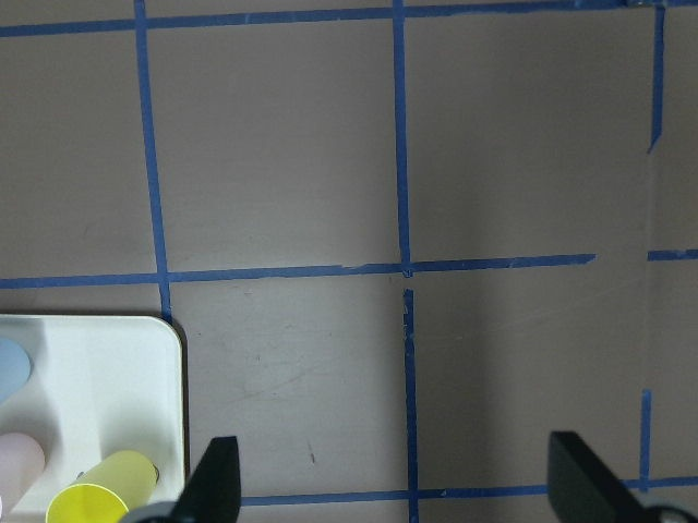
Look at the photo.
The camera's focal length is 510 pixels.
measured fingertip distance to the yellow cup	395 mm
